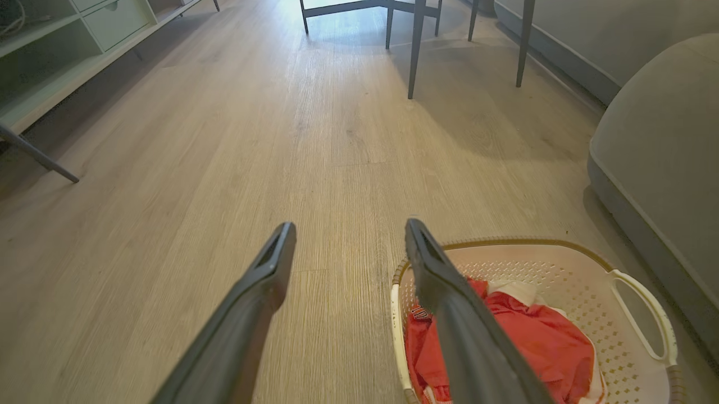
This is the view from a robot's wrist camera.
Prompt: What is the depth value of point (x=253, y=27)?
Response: roughly 170.5 cm

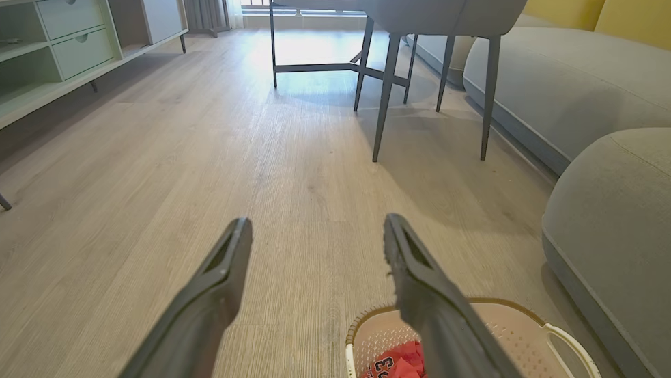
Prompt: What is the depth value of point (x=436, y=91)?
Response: roughly 178.2 cm

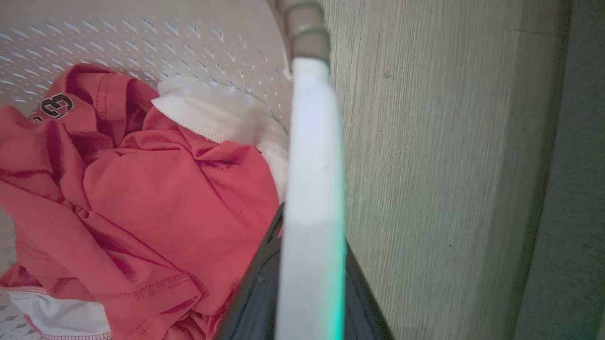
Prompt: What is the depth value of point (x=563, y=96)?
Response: roughly 18.9 cm

